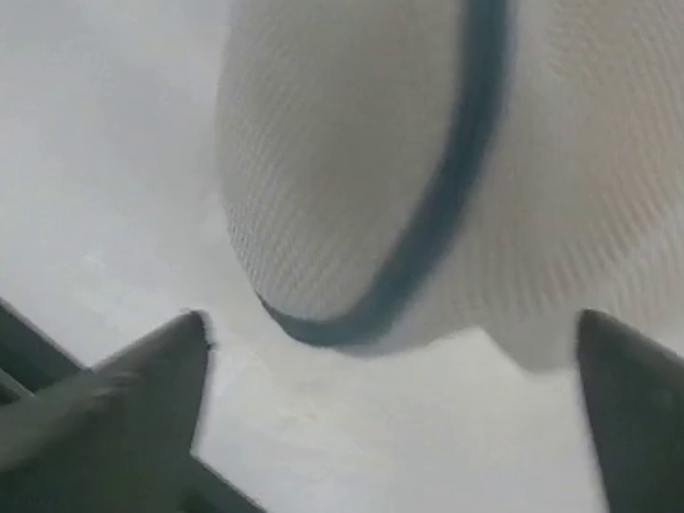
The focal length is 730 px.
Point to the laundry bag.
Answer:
[506,104]

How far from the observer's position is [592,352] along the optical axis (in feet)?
0.435

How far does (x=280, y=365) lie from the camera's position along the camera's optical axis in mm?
346

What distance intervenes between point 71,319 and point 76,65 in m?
0.114

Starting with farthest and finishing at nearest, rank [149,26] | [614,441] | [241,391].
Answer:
[241,391], [149,26], [614,441]

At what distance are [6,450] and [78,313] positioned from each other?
0.273 m

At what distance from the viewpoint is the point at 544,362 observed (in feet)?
1.134

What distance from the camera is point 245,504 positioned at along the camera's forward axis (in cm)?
35.9

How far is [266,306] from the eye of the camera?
340 millimetres

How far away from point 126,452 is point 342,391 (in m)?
0.248

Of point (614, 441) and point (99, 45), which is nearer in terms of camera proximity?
point (614, 441)

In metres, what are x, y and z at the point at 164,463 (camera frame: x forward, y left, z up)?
(0.120, 0.029, -0.034)

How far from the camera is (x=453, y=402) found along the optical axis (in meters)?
0.349

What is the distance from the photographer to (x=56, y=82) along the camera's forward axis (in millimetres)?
322

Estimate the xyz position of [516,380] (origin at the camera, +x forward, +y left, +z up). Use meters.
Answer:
(0.347, -0.085, -0.060)

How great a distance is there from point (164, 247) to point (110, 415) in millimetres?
243

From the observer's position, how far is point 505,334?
34.4cm

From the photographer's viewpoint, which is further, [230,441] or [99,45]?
[230,441]
